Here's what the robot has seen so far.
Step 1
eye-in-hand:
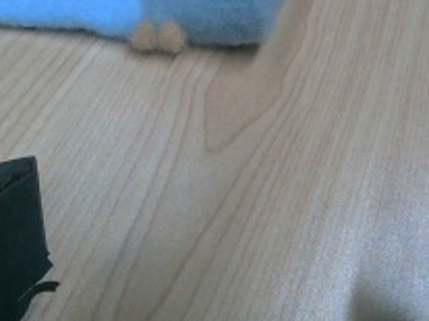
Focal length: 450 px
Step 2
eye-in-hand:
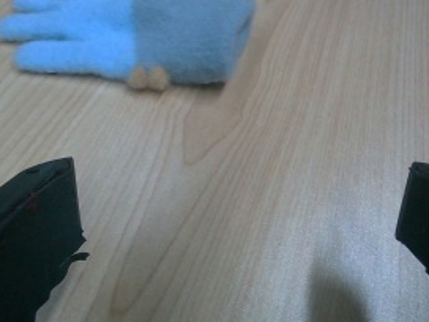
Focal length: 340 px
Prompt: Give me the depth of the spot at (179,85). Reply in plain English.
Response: The spot at (179,85) sits about 16.0cm away.

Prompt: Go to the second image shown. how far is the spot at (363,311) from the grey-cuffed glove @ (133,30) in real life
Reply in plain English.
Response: It comes to 14.8cm.

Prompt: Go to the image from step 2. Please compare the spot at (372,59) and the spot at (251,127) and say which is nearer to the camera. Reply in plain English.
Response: the spot at (251,127)

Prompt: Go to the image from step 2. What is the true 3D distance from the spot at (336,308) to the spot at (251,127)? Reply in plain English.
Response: About 7.6cm, straight-line.

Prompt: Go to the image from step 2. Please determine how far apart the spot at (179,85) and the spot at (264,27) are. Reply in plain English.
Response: About 6.6cm apart.

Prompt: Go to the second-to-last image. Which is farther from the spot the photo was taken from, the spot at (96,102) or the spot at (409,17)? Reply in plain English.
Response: My answer is the spot at (409,17).

